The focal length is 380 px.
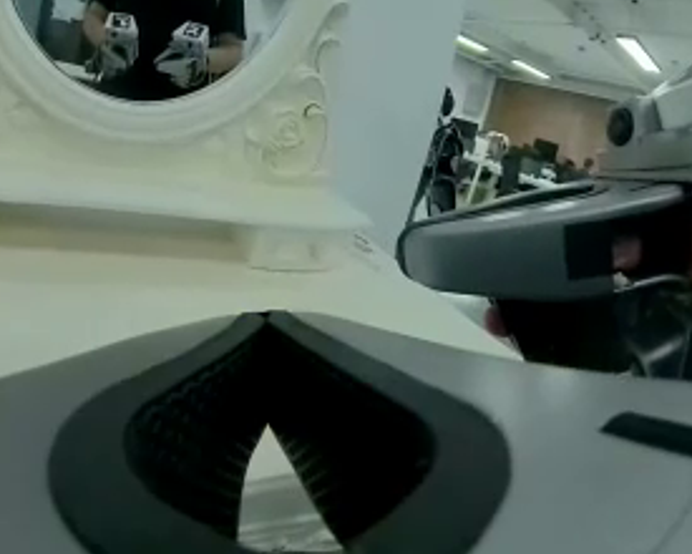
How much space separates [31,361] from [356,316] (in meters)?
0.39

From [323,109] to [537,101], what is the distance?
18.471ft

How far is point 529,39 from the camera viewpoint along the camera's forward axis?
13.195 feet

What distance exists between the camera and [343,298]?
574mm

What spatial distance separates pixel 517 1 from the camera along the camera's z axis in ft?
10.65

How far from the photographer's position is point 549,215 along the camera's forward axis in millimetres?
133

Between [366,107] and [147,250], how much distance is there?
0.46m

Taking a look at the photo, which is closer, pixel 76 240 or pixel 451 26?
pixel 76 240

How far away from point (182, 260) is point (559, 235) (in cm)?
48.3

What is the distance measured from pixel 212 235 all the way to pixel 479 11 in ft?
15.11

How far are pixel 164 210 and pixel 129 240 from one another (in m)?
0.11

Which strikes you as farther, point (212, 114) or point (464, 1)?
point (464, 1)

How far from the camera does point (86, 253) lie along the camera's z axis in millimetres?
431

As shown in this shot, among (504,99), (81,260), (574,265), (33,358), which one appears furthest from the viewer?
(504,99)

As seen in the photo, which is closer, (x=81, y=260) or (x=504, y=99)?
(x=81, y=260)

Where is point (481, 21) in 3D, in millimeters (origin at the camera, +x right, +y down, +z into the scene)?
(1793, -2865, 3853)

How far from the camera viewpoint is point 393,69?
25.71 inches

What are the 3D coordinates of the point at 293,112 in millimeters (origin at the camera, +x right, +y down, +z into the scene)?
(-78, -256, 556)

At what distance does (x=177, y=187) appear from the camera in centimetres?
48.3

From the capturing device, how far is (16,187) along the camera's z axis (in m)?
0.32

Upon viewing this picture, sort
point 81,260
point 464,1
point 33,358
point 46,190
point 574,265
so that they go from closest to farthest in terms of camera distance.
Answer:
point 574,265
point 33,358
point 46,190
point 81,260
point 464,1

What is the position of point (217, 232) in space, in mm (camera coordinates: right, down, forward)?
(-196, -61, 568)

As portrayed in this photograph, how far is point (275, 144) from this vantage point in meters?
0.57
